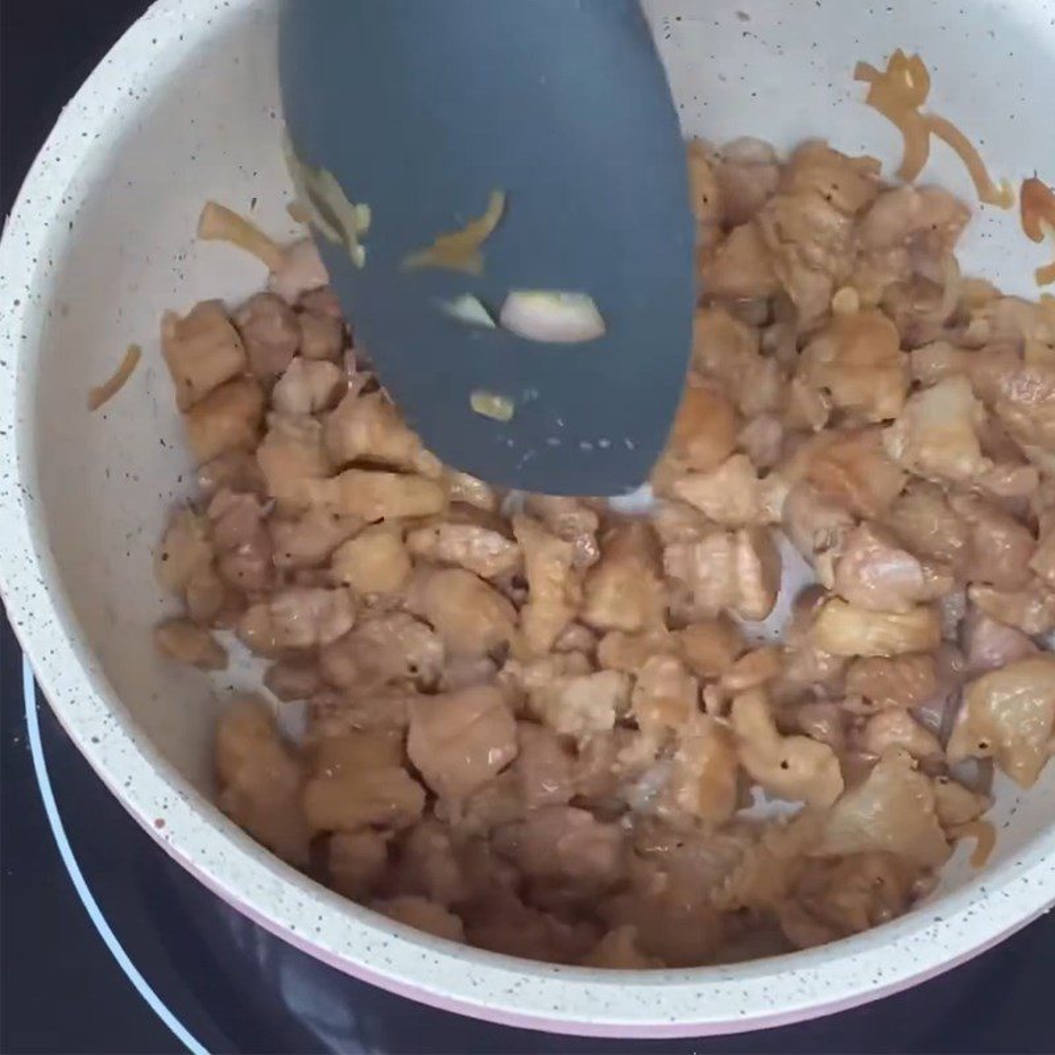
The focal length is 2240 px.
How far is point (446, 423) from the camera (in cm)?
38.4
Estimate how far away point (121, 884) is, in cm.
38.4
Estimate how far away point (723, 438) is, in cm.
40.3
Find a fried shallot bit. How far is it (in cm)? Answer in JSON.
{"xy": [921, 127], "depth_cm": 40.8}
